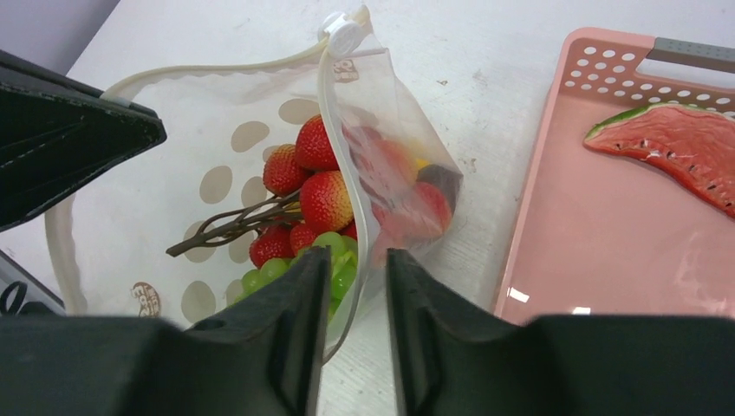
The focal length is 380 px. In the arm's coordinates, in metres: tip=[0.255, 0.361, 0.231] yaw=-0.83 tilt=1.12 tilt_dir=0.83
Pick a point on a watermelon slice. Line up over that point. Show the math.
Watermelon slice: pixel (677, 136)
Where the gripper would land: (401, 281)
Gap right in the image ≈ 0.244 m
Gap up in the image ≈ 0.118 m
Image right, in the arm's axes = (cos(yaw), sin(yaw)) = (cos(-0.83), sin(-0.83)) = (0.675, -0.738)
Image up, in the arm's axes = (-sin(yaw), cos(yaw)) = (0.738, 0.675)
Move = gap right * image right + gap up * image up = 0.244 * (0.675, -0.738) + 0.118 * (0.738, 0.675) = (0.252, -0.100) m
Target = tip + move = (0.255, 0.361) + (0.252, -0.100) = (0.507, 0.261) m
Distance to move = sqrt(0.252^2 + (-0.100)^2) = 0.271 m
Lined up before the move (within 0.02 m)? 0.271 >= 0.02, so no
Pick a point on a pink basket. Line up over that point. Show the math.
Pink basket: pixel (623, 244)
Where the gripper would land: (401, 281)
Gap right in the image ≈ 0.200 m
Gap up in the image ≈ 0.029 m
Image right, in the arm's axes = (cos(yaw), sin(yaw)) = (cos(-0.83), sin(-0.83)) = (0.675, -0.738)
Image up, in the arm's axes = (-sin(yaw), cos(yaw)) = (0.738, 0.675)
Move = gap right * image right + gap up * image up = 0.200 * (0.675, -0.738) + 0.029 * (0.738, 0.675) = (0.156, -0.128) m
Target = tip + move = (0.255, 0.361) + (0.156, -0.128) = (0.411, 0.233) m
Distance to move = sqrt(0.156^2 + (-0.128)^2) = 0.202 m
Lined up before the move (within 0.02 m)? 0.202 >= 0.02, so no
